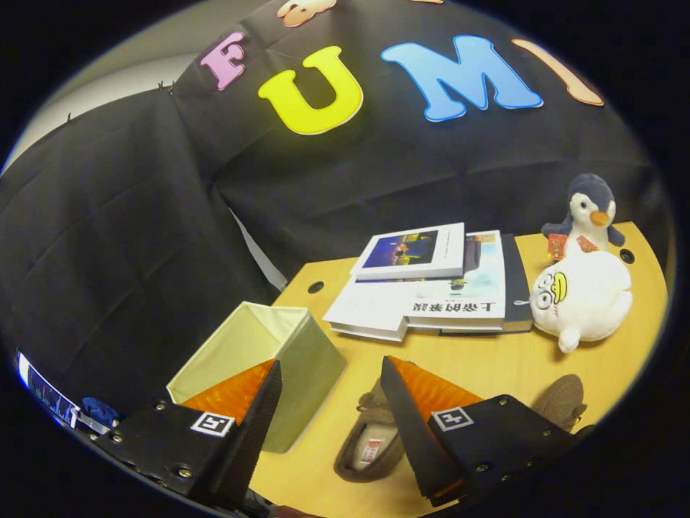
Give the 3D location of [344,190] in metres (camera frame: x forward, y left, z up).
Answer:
(0.701, -0.001, 0.243)

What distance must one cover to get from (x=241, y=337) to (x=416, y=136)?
2.214ft

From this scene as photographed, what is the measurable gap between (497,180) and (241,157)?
0.85 meters

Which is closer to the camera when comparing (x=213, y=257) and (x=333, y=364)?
(x=333, y=364)

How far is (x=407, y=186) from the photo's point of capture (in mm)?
613

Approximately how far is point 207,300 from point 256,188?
22.37 inches

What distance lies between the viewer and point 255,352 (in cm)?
43.6

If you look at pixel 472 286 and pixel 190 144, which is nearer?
pixel 472 286

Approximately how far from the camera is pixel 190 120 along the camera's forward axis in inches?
27.79

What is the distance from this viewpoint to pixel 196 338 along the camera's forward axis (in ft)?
2.61

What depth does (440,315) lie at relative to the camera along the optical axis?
13.19 inches

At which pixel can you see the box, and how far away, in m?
(302, 370), 0.300 m

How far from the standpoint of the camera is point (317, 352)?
330mm

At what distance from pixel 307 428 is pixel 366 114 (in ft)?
2.65

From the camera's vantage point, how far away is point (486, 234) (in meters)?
0.45

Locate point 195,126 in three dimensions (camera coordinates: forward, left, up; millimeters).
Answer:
(722, 638, 680)

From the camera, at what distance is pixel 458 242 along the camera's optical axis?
0.43 meters

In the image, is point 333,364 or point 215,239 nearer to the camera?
point 333,364

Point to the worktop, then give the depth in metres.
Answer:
[489, 360], 0.283 metres
